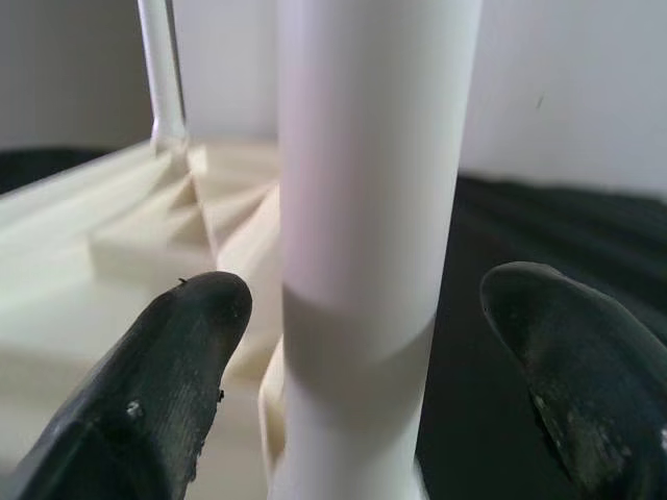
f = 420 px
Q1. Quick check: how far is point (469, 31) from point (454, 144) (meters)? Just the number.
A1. 0.020

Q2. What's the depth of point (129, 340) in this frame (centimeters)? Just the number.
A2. 6.8

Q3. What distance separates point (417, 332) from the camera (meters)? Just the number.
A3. 0.093

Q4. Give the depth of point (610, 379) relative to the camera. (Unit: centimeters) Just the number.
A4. 6.3

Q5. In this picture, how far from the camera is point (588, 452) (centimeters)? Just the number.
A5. 6.5

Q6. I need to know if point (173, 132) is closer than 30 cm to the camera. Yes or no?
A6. no

